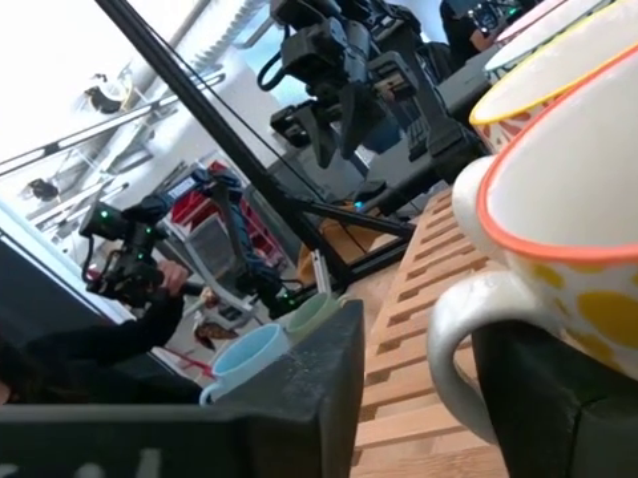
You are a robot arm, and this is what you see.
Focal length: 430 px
Laterally, the orange-patterned mug seen at (620,148) lies away from the gripper tips by 5.3cm right.
Aligning the claw with the handle seen at (487,299) in the gripper frame takes 1.1cm right and 1.5cm up.
Measured along the approach axis, the fingertips are short of the orange-patterned mug seen at (620,148) by 2.0cm.
